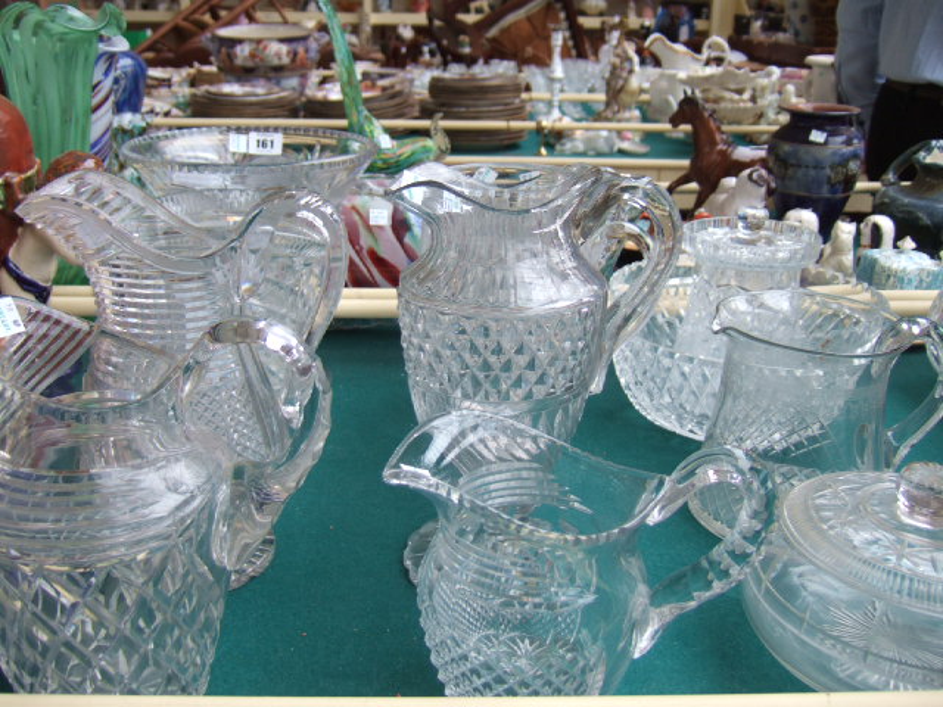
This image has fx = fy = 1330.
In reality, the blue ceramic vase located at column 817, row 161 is 0.13 metres wide.
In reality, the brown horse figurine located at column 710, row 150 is 0.16 metres wide.
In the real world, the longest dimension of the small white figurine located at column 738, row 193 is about 0.10 metres.
